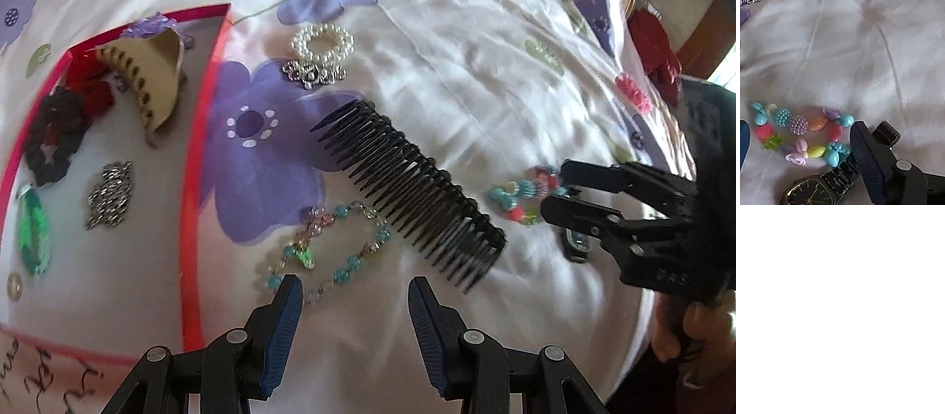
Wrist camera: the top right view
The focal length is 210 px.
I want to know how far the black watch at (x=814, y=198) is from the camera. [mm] Roughly 122mm.
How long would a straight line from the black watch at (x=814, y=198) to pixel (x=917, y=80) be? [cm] Roughly 10.9cm.
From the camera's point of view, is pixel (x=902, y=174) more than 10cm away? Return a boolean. False
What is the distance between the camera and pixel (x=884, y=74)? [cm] Roughly 15.8cm.
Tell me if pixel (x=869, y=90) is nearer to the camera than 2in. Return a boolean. False
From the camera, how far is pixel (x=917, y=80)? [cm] Roughly 15.4cm.
